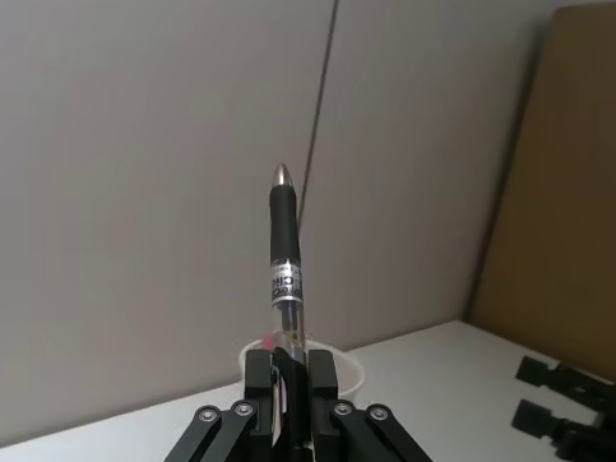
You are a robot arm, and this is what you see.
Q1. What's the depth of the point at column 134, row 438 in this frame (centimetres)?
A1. ~40.7 centimetres

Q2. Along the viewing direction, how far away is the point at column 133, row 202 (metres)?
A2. ~0.403 metres

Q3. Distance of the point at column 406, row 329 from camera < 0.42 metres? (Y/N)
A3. N

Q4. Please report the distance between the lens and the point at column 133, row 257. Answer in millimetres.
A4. ~417 millimetres

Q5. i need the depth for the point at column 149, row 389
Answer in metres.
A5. ~0.467 metres

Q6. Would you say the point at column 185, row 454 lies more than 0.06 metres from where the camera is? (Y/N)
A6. Y

